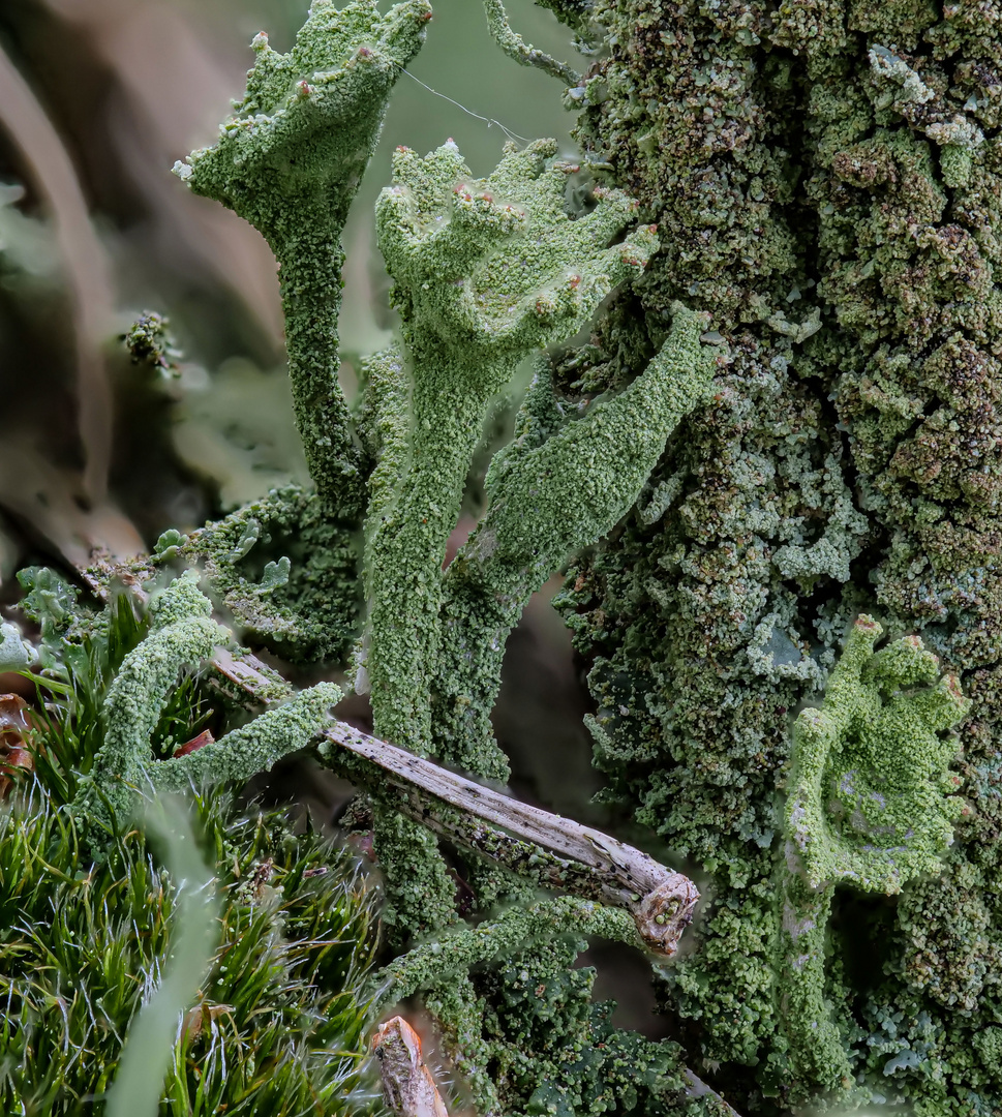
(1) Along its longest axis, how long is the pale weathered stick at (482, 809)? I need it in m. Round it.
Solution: ~0.02 meters.
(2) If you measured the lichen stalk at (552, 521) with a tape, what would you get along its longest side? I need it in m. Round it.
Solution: ~0.02 meters.
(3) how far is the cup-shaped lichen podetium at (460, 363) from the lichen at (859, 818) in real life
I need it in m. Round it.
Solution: ~0.02 meters.
